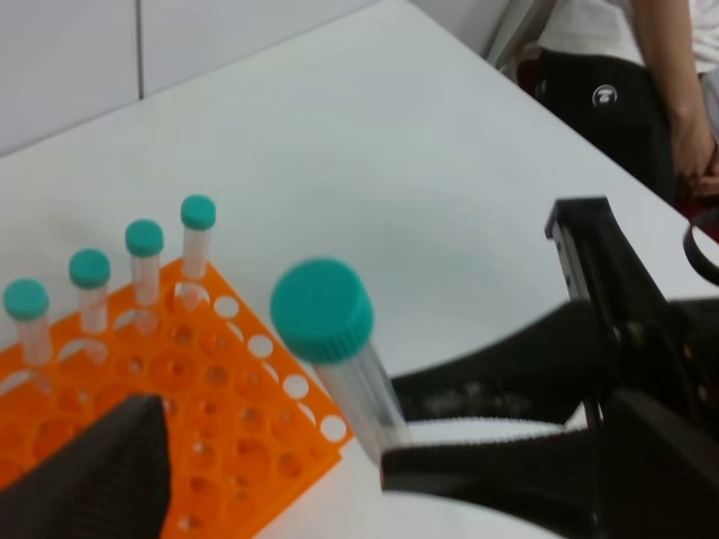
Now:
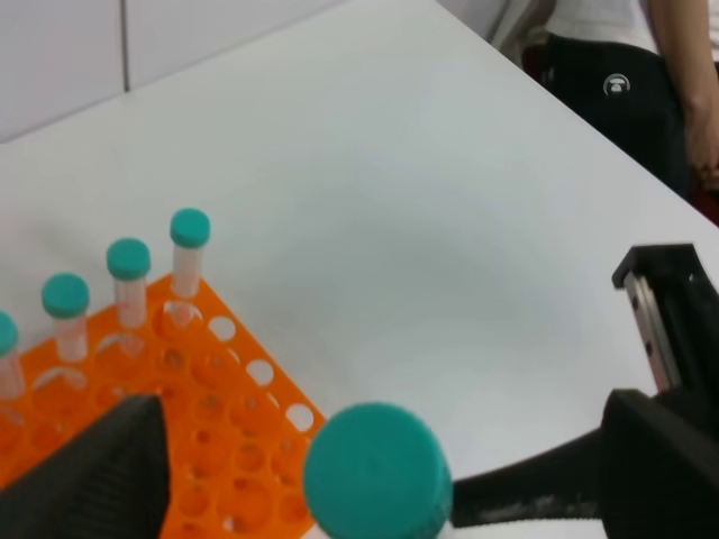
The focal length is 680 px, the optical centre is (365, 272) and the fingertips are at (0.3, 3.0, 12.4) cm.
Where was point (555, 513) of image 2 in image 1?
[487, 408]
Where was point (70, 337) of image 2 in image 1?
[92, 310]
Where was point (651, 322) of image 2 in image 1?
[569, 260]
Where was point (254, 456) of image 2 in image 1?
[255, 420]
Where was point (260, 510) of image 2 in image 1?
[261, 469]
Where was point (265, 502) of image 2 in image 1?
[265, 461]
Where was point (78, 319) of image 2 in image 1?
[99, 292]
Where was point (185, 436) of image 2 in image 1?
[194, 406]
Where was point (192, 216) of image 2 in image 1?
[201, 201]
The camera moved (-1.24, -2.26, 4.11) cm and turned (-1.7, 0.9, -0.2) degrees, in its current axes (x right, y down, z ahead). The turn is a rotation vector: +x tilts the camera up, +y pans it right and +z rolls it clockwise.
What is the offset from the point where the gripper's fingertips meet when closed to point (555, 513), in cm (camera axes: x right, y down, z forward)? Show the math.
Same point in image 1: (487, 408)
Lens distortion: small
Without the rotation = (487, 408) rotated by (1.7, -0.9, 0.2) degrees = (475, 387)
Shift in y = 387 - 513 = -126 px
Pixels from centre = 387 - 272 = 115 px
Depth = (focal length * move down - pixels from centre * move ahead) / shift = (680 * (-2.26) - 115 * 4.11) / (-126) = (-1536.8 - 472.65) / (-126) = -2009.45 / (-126) = 15.9 cm
Right of the camera = (x - centre x) * depth / focal length = (555 - 365) * 15.9 / 680 = 4.4 cm
Down from the camera = (y - centre y) * depth / focal length = (513 - 272) * 15.9 / 680 = 5.6 cm
From the fingertips = (right, down, depth) - fingertips = (4.4, 5.6, 15.9) - (0.3, 3.0, 12.4) = (4.1, 2.6, 3.5) cm
Between the fingers? no
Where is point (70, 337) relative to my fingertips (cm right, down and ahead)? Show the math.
Same point in image 1: (92, 310)
Lens distortion: small
Without the rotation = (92, 310) rotated by (1.7, -0.9, 0.2) degrees = (80, 289)
Shift in y = 289 - 337 = -48 px
Pixels from centre = 289 - 272 = 17 px
Depth = (focal length * move down - pixels from centre * move ahead) / shift = (680 * (-2.26) - 17 * 4.11) / (-48) = (-1536.8 - 69.87) / (-48) = -1606.67 / (-48) = 33.5 cm
Right of the camera = (x - centre x) * depth / focal length = (70 - 365) * 33.5 / 680 = -14.5 cm
Down from the camera = (y - centre y) * depth / focal length = (337 - 272) * 33.5 / 680 = 3.2 cm
From the fingertips = (right, down, depth) - fingertips = (-14.5, 3.2, 33.5) - (0.3, 3.0, 12.4) = (-14.8, 0.2, 21.1) cm
Between the fingers? no
